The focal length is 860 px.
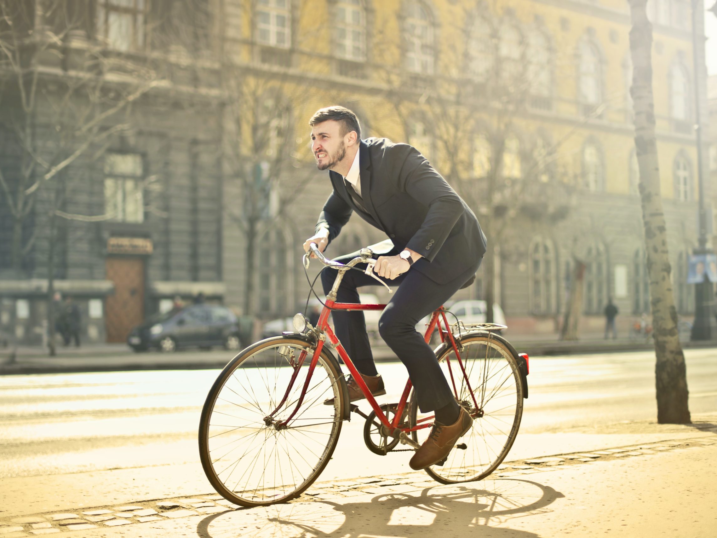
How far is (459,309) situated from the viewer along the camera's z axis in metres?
29.9

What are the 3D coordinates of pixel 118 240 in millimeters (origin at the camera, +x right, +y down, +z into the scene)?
(-8066, -953, 28863)

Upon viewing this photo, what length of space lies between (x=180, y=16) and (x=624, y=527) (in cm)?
2810

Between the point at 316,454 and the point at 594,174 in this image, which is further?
the point at 594,174

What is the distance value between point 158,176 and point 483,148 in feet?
37.6

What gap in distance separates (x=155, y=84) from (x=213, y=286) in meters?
8.03

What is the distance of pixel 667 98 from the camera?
46.4 metres

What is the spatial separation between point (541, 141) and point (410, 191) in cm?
3386

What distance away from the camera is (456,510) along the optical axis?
13.7 feet

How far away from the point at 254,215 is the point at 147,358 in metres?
7.12

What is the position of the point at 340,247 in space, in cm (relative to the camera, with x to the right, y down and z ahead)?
(-73, -84, 3404)

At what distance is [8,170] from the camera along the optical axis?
27017mm

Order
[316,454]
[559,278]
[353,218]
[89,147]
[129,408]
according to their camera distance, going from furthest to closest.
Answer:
[559,278], [353,218], [89,147], [129,408], [316,454]

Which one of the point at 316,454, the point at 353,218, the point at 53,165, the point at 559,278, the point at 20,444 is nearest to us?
the point at 316,454

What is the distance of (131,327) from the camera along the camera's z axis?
29.6 metres

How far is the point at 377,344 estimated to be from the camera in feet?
87.7

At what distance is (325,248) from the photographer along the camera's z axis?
186 inches

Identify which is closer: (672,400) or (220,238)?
(672,400)

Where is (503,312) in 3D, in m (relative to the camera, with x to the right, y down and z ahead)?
(6.76, 2.03, 39.81)

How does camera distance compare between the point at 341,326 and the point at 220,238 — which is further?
the point at 220,238

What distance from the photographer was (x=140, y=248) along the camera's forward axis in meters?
29.3

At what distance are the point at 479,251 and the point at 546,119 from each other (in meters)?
37.1

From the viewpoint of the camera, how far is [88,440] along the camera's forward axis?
724cm
